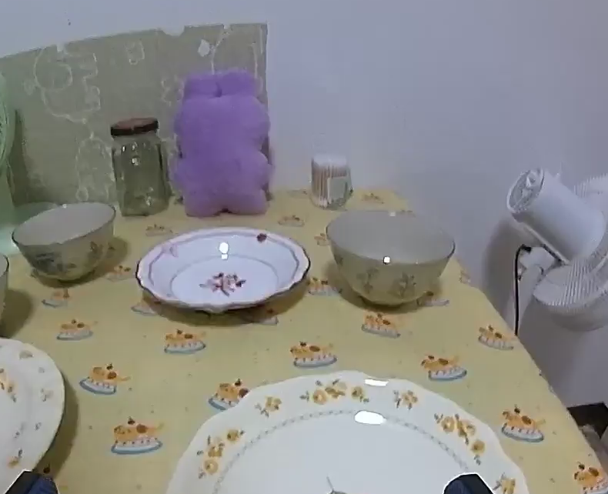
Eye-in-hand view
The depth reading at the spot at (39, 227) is 0.52 meters.
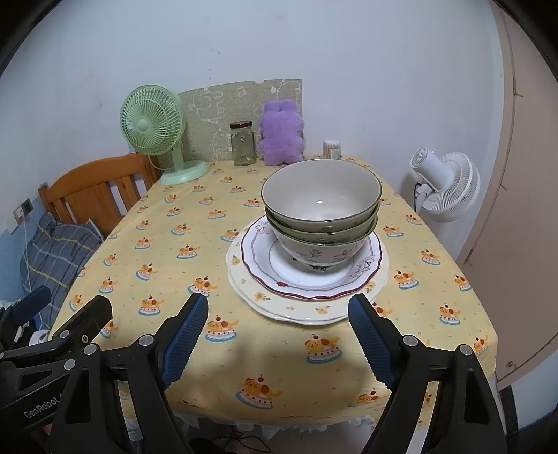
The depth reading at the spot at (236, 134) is 0.59 meters.
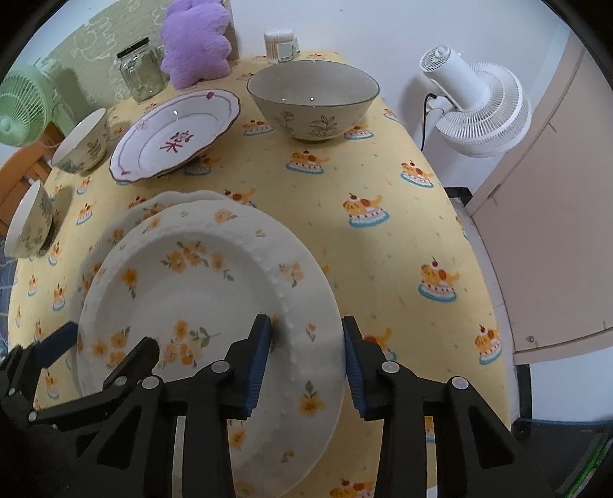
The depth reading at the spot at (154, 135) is 0.24 meters.
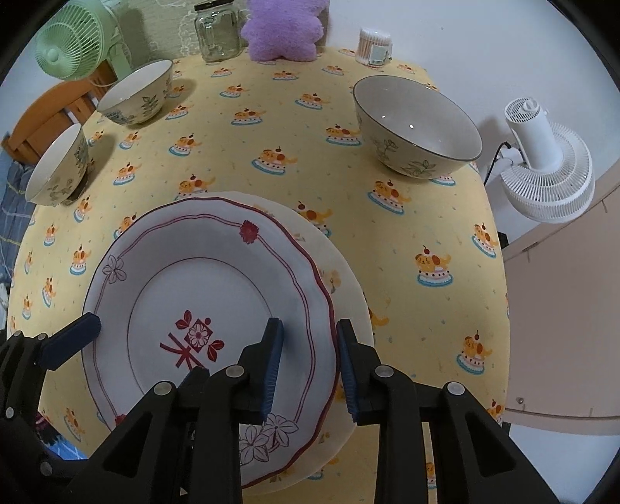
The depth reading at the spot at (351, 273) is 0.14 meters.
